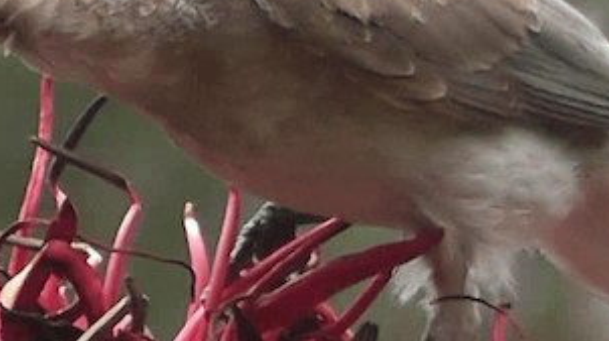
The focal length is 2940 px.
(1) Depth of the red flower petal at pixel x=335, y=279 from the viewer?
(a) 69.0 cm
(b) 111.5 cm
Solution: a
